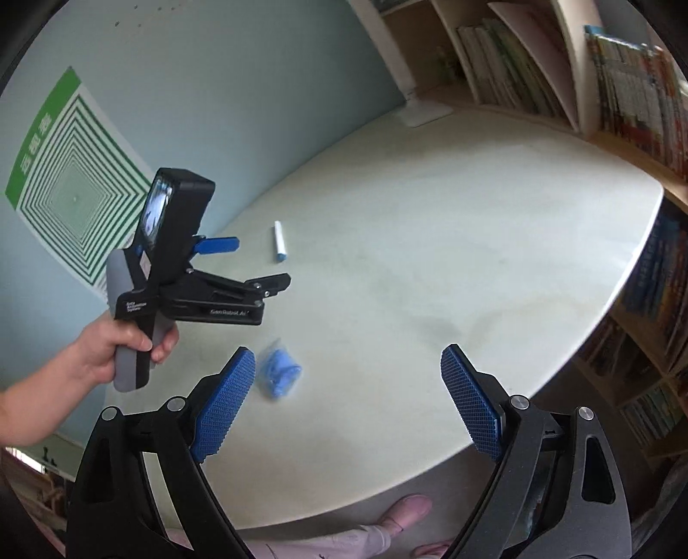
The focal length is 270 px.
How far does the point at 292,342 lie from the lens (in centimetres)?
29.7

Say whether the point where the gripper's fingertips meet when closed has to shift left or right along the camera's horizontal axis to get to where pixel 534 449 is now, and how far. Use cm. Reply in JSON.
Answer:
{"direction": "right", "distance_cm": 5.1}

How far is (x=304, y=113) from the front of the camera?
567mm

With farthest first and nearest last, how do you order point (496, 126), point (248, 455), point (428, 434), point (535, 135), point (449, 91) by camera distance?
point (449, 91) > point (496, 126) > point (535, 135) > point (248, 455) > point (428, 434)

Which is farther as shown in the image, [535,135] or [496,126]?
[496,126]

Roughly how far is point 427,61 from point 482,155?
470 mm

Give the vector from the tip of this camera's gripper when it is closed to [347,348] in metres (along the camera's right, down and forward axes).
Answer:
(-0.001, 0.032, 0.129)

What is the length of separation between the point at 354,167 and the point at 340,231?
19.0cm

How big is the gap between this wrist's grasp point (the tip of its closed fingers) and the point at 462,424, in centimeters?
11.9

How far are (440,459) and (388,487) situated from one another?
0.05 metres

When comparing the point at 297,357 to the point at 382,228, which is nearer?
the point at 297,357

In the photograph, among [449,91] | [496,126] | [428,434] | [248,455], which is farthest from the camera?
[449,91]

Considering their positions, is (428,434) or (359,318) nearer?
(428,434)

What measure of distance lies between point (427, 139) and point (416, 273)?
31.0 cm

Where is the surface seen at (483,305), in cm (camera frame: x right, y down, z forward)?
(12.1, 2.3, 21.3)

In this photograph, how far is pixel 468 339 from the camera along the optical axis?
0.20 m

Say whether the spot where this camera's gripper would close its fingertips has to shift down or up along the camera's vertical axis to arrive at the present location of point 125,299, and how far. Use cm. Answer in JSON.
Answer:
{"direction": "up", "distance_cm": 2.3}

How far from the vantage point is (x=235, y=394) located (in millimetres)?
94

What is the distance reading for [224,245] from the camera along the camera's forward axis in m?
0.28

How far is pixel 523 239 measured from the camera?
0.23 meters

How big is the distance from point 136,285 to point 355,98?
67.2 cm

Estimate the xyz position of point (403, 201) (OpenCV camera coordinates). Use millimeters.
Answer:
(78, -108, 351)

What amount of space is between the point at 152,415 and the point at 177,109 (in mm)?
684

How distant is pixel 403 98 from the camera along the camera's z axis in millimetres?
613

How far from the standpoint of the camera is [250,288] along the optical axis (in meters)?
0.21

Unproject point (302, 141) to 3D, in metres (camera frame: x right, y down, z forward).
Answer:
(-0.116, -0.356, 0.609)

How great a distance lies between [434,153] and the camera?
38.9 centimetres
